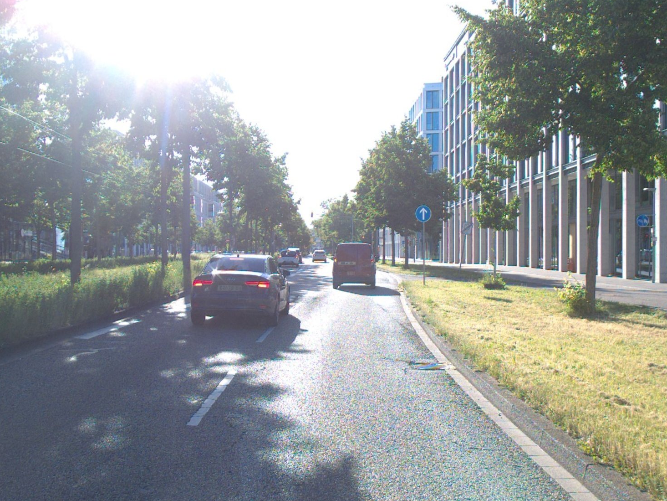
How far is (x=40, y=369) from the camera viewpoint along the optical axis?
9.04 m

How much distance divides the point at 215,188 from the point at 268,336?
3232cm

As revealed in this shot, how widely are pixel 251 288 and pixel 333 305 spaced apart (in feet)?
21.0

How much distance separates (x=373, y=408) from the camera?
7259 millimetres

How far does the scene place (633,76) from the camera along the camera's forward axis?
676 inches

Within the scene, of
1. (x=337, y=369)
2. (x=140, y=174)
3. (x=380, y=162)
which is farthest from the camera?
(x=140, y=174)

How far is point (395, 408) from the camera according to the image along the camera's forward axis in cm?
729

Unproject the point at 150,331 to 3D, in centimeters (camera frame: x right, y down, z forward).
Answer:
(-332, 139, 1335)

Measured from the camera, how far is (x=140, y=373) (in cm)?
904

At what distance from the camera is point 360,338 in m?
12.9

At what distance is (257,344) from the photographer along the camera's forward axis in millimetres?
11915

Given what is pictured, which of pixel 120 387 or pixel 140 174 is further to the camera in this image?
pixel 140 174

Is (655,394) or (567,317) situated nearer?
(655,394)

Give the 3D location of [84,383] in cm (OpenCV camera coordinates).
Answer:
(-277, 140, 819)

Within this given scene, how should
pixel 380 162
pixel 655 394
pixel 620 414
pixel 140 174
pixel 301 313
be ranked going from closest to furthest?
1. pixel 620 414
2. pixel 655 394
3. pixel 301 313
4. pixel 380 162
5. pixel 140 174

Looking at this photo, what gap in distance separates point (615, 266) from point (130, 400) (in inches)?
1798

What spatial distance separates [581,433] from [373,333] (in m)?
8.16

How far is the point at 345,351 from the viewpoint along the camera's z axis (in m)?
11.2

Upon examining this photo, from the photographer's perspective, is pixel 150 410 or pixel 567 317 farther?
pixel 567 317

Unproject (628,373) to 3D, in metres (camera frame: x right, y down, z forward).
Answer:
(3.30, 1.30, 8.18)

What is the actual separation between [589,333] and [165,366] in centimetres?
731

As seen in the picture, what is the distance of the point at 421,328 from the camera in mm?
14792

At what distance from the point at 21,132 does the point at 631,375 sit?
34.3 metres
